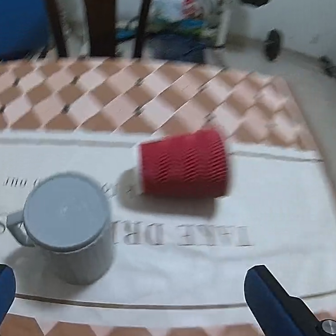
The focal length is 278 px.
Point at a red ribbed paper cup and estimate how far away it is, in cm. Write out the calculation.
Location: (185, 164)
Endpoints: (139, 170), (228, 161)
Size in the image = sqrt((228 - 139)^2 + (170 - 161)^2) = 89 px
Physical size: about 9.9 cm
Depth = focal length * physical size / size in the image = 278 * 9.9 / 89 = 30.9 cm
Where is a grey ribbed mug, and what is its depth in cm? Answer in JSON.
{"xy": [69, 233], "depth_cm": 21.4}
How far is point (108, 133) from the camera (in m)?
0.407
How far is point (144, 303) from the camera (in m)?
0.276
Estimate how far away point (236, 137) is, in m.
0.415
